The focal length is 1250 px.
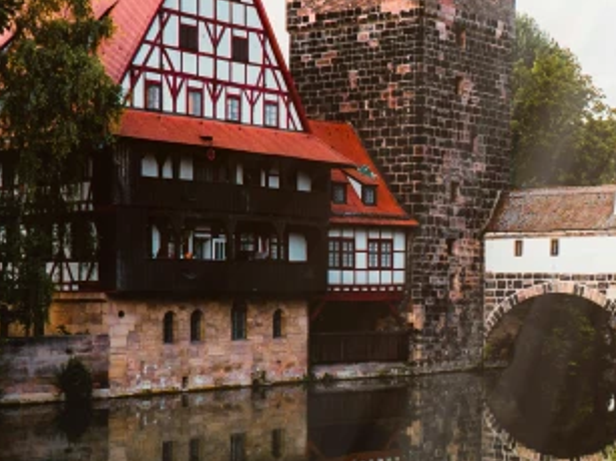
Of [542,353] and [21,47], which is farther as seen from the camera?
[542,353]

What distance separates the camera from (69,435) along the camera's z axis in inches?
901

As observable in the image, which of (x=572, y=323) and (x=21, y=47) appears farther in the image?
(x=572, y=323)

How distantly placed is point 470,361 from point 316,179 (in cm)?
882

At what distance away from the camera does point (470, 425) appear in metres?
25.8

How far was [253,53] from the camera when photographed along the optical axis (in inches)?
1262

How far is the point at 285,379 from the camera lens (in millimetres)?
32281

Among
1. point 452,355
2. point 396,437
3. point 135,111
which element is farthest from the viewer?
point 452,355

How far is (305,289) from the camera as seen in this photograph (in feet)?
107

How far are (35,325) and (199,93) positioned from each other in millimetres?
6953

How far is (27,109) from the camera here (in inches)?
1032

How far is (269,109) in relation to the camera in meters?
32.4

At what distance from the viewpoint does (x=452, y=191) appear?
37.7 m

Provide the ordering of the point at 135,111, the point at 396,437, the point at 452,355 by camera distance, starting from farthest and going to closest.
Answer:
1. the point at 452,355
2. the point at 135,111
3. the point at 396,437

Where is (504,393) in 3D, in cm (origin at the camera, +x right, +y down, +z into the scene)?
(516, 429, 3228)

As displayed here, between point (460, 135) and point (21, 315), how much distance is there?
16.1 meters

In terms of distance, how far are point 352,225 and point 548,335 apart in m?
8.81

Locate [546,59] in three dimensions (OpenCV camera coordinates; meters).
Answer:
(8.35, -6.01, 43.49)

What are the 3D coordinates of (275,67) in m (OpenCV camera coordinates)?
(-0.78, -4.17, 32.61)

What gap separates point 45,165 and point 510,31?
1797 cm

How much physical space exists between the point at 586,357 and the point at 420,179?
26.0 feet

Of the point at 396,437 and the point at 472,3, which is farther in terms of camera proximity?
the point at 472,3

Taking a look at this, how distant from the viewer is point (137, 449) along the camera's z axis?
21.3 meters
